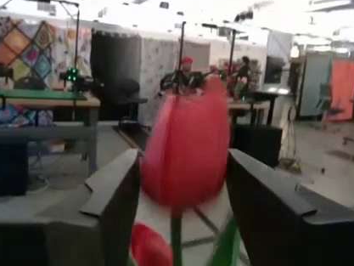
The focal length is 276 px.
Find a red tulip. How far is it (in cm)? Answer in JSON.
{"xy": [184, 151], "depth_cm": 9.6}
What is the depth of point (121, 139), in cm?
458.7
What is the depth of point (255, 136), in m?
3.59
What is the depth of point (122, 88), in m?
5.53
